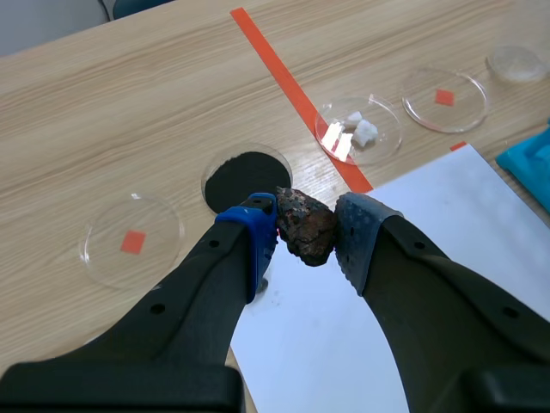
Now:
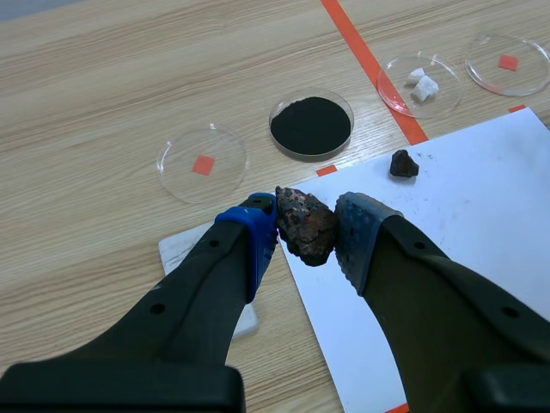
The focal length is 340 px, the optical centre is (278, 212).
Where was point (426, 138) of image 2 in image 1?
[371, 187]
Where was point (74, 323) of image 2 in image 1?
out of view
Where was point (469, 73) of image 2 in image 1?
[408, 112]
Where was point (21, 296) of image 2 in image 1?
out of view
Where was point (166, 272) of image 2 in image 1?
hidden
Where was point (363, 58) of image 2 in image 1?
[298, 104]
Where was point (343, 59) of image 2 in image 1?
[278, 106]
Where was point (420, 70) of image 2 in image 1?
[357, 113]
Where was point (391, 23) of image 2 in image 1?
[325, 63]
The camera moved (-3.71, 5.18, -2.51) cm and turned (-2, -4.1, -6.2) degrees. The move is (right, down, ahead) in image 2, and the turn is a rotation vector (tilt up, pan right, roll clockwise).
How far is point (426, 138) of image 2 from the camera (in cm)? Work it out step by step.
In image 1: (371, 187)
Lens distortion: small
With the camera's turn undone = (371, 187) rotated by (2, 4.1, 6.2) degrees = (401, 186)
Disparity in y = 186 - 138 = 48 px
Pixels from centre = 186 - 212 = -26 px
Depth = (focal length * move down - pixels from centre * move ahead) / disparity = (340 * 5.18 - (-26) * (-2.51)) / 48 = (1761.2 - 65.26) / 48 = 1695.94 / 48 = 35.3 cm
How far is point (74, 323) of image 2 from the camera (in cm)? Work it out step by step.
In image 1: out of view, so can't triangulate
Depth by eye: about 28.8 cm
